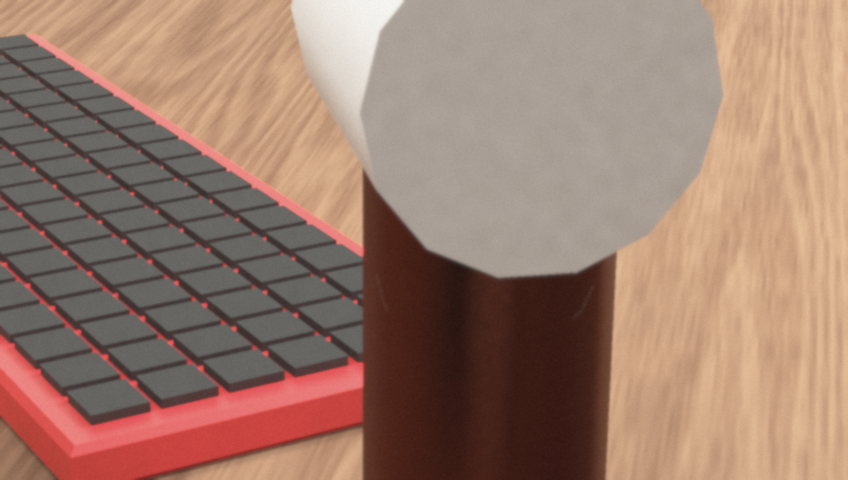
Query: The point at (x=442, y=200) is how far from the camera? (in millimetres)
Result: Somewhere near 328 mm.
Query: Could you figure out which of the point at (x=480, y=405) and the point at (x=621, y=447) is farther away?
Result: The point at (x=621, y=447) lies farther out.
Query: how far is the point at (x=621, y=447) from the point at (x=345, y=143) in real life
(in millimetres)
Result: It's about 258 mm.
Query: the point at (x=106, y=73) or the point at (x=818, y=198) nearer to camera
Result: That would be the point at (x=818, y=198).
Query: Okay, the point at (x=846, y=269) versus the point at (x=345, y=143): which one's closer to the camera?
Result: Should be the point at (x=846, y=269).
